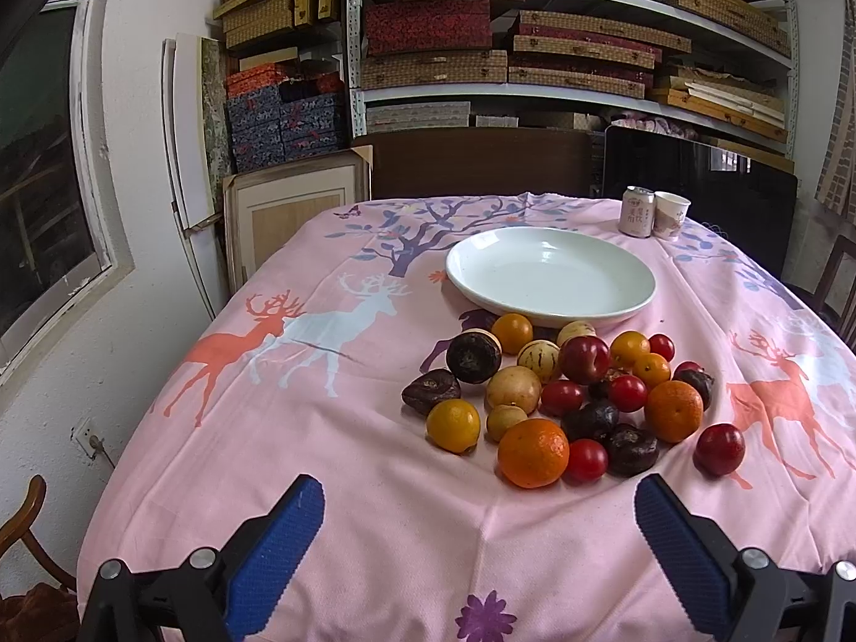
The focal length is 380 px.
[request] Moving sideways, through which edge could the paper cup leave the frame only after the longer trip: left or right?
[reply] Left.
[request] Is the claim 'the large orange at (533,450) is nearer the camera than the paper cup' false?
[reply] No.
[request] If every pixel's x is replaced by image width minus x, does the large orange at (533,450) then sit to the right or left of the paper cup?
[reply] Right.
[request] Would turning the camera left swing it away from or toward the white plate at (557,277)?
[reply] Away from.
